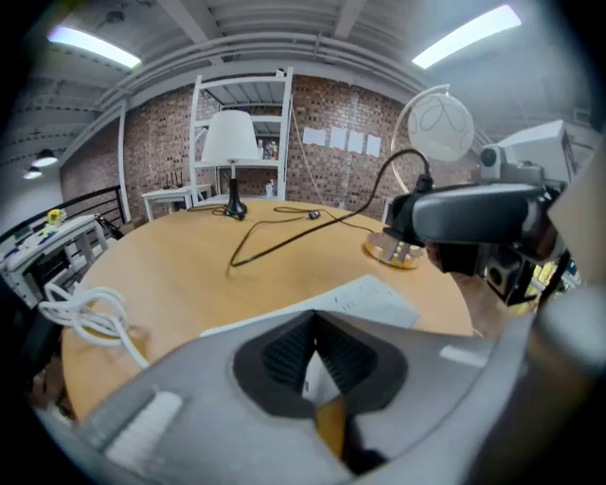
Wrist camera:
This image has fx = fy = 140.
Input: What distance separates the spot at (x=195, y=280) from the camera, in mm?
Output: It's about 173 mm away.
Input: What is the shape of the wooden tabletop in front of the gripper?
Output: Round, with a curved edge
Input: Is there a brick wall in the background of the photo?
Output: Yes, there is a brick wall in the background.
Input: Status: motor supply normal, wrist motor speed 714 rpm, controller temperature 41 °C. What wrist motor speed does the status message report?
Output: The reported wrist motor speed is 714 rpm.
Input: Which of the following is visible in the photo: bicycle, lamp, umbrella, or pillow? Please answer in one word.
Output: Lamp
